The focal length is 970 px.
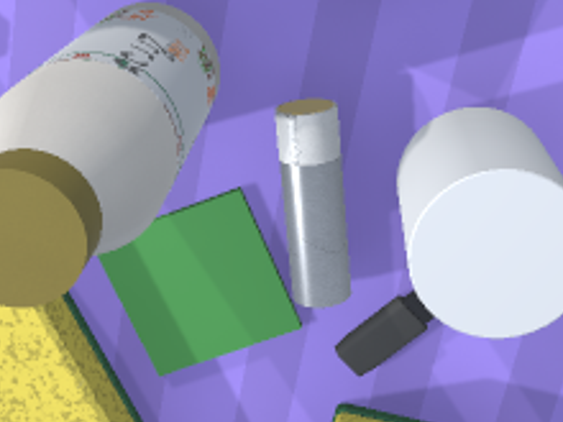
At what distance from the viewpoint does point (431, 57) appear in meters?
0.326

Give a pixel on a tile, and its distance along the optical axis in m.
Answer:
[200, 285], 0.357 m

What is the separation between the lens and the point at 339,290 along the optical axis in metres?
0.338

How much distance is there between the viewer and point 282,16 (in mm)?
324

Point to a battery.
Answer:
(313, 200)

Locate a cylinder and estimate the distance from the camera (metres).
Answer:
[490, 226], 0.274 metres

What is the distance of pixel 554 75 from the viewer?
32.5cm

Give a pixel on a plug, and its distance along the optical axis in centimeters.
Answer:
[385,333], 35.5 centimeters

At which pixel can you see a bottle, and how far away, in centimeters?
(80, 154), 20.9 centimeters
